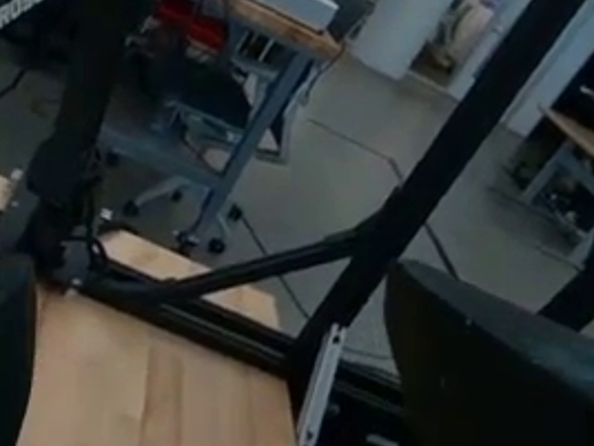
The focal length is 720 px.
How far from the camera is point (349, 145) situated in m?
5.21

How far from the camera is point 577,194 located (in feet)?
18.68

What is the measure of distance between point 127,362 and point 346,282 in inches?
11.05

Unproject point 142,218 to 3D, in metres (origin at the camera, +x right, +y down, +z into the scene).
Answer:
(-0.618, -0.016, 2.829)

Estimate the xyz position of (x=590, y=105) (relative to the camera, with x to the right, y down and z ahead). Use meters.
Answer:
(2.199, -0.911, 5.922)

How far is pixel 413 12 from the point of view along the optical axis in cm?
584.0

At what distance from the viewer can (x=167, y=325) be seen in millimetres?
911

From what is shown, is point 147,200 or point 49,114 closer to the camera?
point 147,200

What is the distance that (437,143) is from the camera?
32.38 inches

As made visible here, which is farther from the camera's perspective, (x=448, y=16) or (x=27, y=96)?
(x=448, y=16)

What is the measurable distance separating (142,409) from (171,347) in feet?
0.41

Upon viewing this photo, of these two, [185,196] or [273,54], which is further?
[185,196]

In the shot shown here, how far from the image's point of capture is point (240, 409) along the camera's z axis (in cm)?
87.1

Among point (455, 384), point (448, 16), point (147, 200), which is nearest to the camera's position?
point (455, 384)

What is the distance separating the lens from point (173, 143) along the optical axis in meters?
2.78

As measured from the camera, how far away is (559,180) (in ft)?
19.18

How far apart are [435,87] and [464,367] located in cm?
643.7

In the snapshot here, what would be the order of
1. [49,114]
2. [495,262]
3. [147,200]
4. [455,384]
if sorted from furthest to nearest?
[495,262] > [49,114] > [147,200] > [455,384]

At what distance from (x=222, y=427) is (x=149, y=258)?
289 millimetres

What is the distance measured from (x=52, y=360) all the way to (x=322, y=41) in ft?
6.04

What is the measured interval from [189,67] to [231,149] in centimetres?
43.9

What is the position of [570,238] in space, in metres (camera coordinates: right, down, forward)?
(1.950, 0.099, 5.699)

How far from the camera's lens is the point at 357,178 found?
467.7cm
